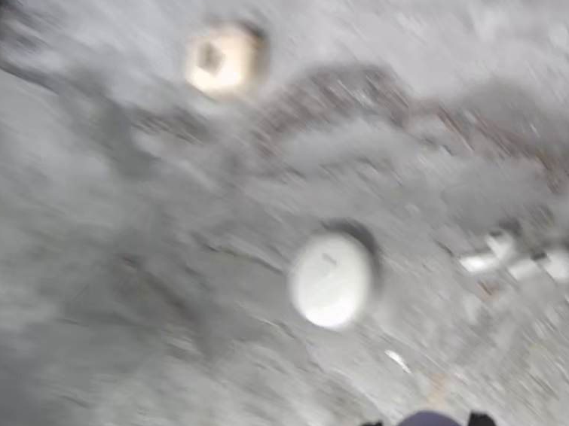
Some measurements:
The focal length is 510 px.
For this image, is the spot at [68, 162] less than 100 centimetres away from the camera?
Answer: Yes.
Given the spot at [441, 345] and the spot at [46, 83], return the one farther from the camera. Reply in plain English.
Answer: That's the spot at [46, 83].
Which of the spot at [102, 226] and the spot at [261, 125] is the camera farther from? Reply in plain English.
Answer: It's the spot at [102, 226].
So is the spot at [421, 115] further from the camera than 50 centimetres, would you say?
Answer: No.
